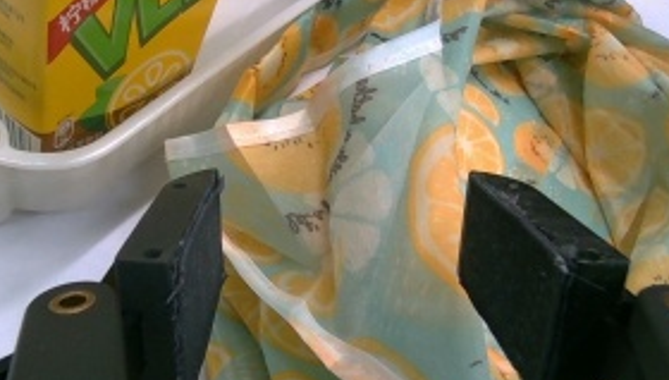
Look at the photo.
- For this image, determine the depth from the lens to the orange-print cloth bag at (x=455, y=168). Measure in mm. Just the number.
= 126
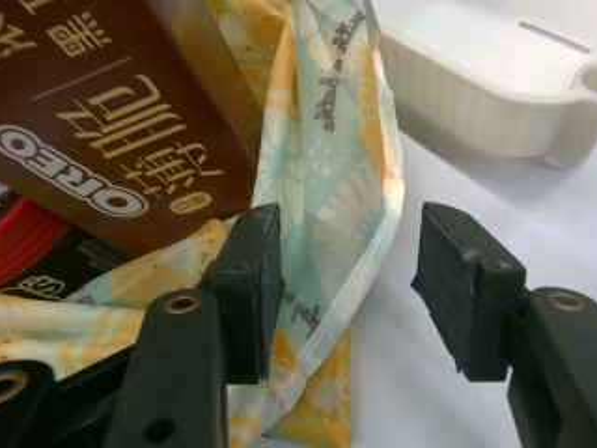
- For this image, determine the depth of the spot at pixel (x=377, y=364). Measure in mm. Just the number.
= 139
